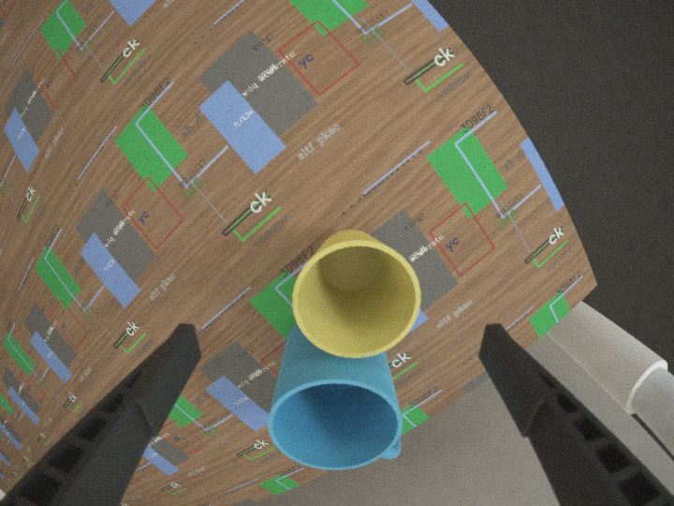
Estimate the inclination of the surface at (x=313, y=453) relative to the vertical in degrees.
0
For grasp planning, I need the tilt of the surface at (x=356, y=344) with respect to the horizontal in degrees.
82
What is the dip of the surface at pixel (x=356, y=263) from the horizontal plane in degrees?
0
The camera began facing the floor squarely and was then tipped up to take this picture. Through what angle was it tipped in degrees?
16
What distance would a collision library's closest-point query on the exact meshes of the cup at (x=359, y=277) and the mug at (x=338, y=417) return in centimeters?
0.4
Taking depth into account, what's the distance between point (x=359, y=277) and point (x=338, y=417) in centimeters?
11.5
